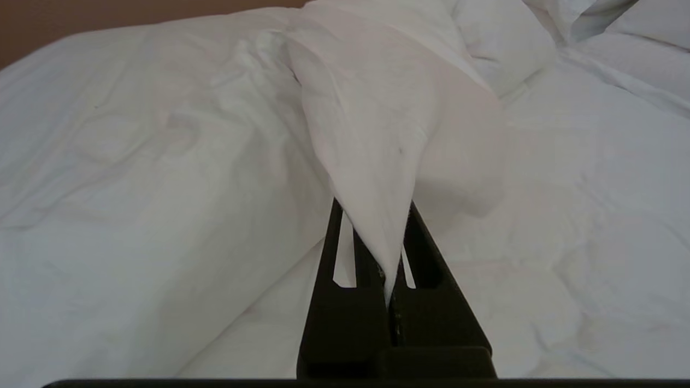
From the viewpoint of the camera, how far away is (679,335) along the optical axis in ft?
1.267

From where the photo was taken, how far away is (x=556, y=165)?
0.625 metres

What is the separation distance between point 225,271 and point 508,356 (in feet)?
1.044

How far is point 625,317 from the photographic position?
0.404 meters

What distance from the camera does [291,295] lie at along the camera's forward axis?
0.440 metres

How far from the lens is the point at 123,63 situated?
3.437 feet

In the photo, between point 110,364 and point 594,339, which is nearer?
point 110,364

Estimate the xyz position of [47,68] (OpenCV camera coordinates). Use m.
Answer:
(-0.897, -0.378, 1.054)

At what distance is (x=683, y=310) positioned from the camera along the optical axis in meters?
0.408

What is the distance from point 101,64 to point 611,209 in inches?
52.23

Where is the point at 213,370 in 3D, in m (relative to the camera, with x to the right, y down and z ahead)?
(-0.144, 0.192, 0.380)

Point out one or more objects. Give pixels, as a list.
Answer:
- duvet (378,106)

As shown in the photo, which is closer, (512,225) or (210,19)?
(512,225)

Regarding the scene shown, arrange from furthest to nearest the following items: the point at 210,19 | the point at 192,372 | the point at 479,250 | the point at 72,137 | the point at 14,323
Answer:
the point at 210,19 → the point at 72,137 → the point at 479,250 → the point at 192,372 → the point at 14,323

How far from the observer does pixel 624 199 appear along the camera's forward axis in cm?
55.2

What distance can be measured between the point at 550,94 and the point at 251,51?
26.90 inches

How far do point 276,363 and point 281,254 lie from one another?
11.8 cm

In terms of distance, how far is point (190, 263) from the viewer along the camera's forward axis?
0.355 metres
